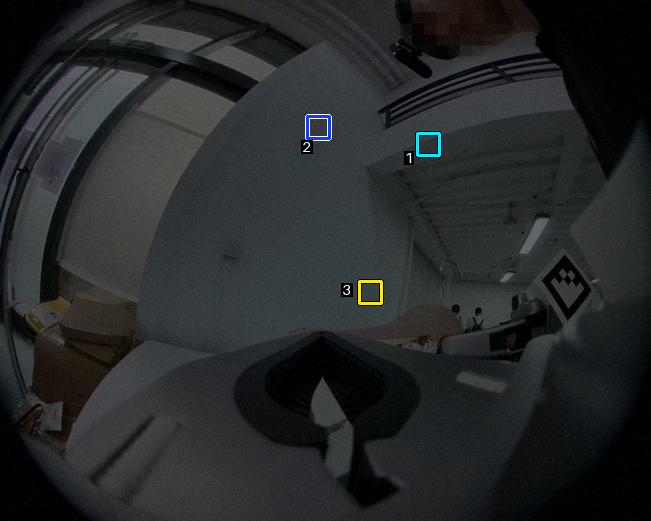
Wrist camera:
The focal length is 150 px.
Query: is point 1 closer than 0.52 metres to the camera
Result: No
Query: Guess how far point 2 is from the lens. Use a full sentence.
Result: Point 2 sits 1.04 metres from the camera.
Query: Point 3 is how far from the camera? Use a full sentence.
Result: Seen from the camera, point 3 lies at a depth of 1.40 metres.
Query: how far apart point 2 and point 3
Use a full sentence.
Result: The Euclidean distance from point 2 to point 3 measures 1.53 metres.
